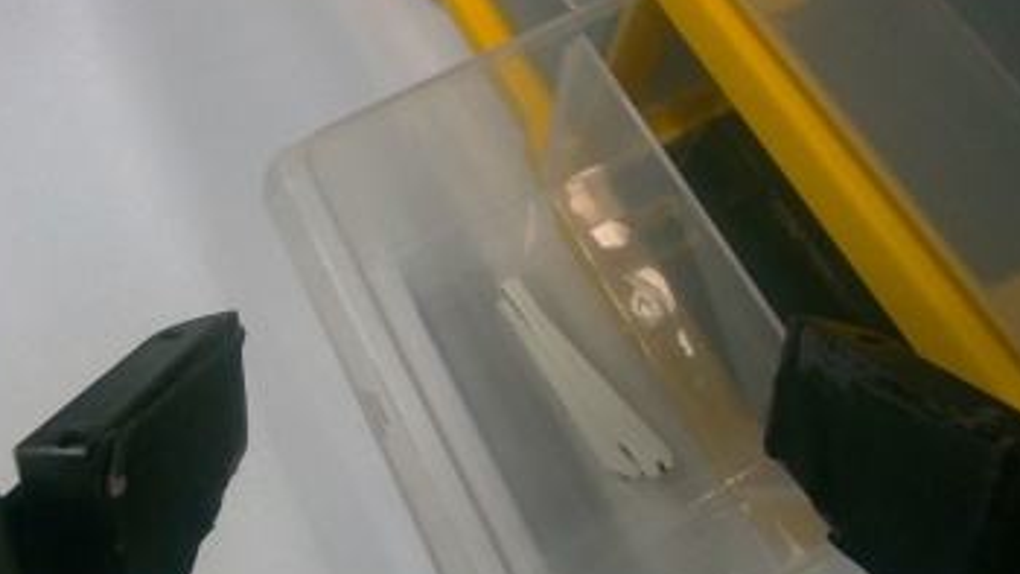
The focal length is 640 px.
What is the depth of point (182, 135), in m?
0.25
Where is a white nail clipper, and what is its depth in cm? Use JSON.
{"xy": [633, 453], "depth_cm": 21.2}
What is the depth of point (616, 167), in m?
0.16
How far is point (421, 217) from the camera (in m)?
0.24
